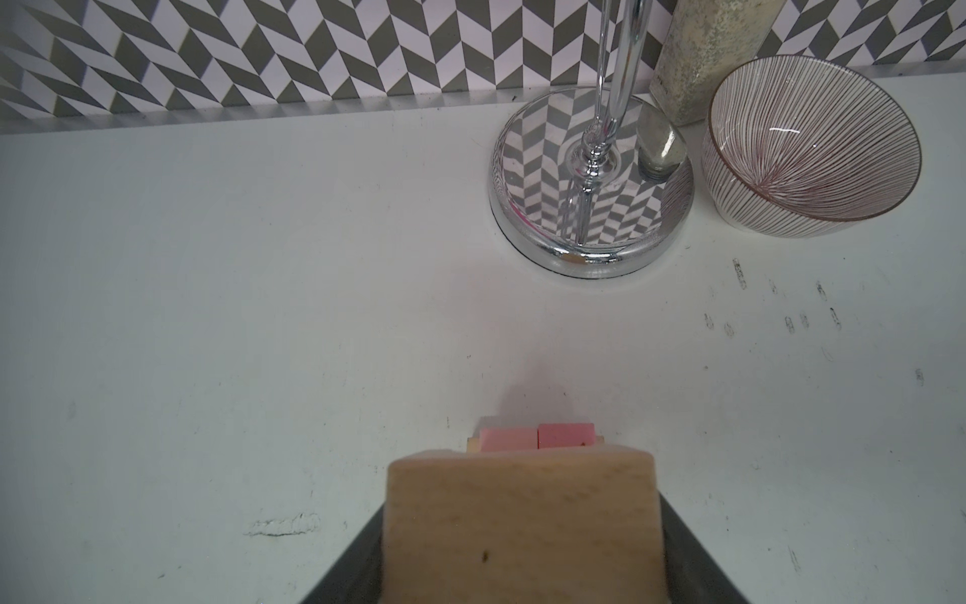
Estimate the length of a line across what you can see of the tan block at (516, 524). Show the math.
Real size: about 5.7 cm
Edge pixels: (384, 524), (660, 524)
Apparent size = 660 - 384 = 276 px
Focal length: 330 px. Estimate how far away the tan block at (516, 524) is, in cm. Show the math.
Distance = focal length * real size / apparent size = 330 * 5.7 / 276 = 6.8 cm
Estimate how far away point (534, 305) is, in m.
0.227
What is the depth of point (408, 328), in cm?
22.2
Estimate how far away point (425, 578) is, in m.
0.068
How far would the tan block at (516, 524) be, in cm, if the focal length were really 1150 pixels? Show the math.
Distance = focal length * real size / apparent size = 1150 * 5.7 / 276 = 23.8 cm
